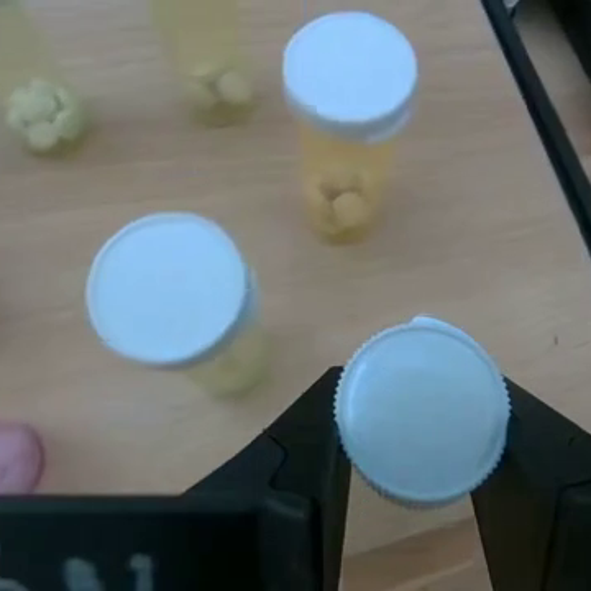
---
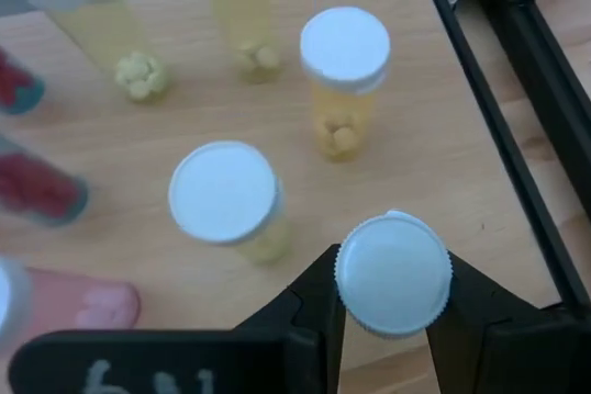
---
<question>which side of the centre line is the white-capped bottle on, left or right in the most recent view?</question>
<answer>Right.</answer>
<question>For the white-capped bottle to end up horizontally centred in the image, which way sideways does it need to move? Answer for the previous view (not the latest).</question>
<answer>Left.</answer>
